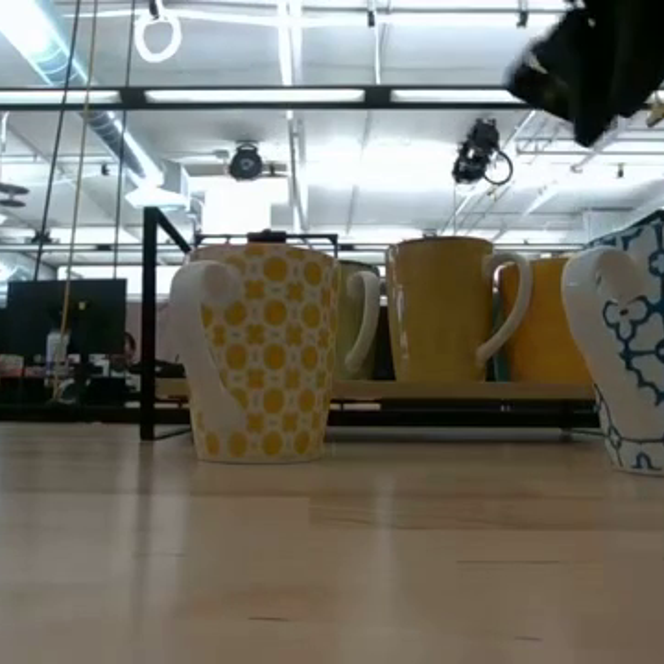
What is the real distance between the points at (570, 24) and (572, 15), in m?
0.019
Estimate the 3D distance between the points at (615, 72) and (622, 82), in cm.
5.5
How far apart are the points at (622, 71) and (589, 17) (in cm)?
7.8
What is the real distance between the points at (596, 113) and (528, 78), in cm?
10.3
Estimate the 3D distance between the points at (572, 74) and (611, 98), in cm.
2.6
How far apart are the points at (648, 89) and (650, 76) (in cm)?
0.6
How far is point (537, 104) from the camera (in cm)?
39.2
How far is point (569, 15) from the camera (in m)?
0.338
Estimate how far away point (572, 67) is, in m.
0.326
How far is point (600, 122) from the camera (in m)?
0.305
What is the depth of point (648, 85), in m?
0.273
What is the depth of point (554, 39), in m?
0.333
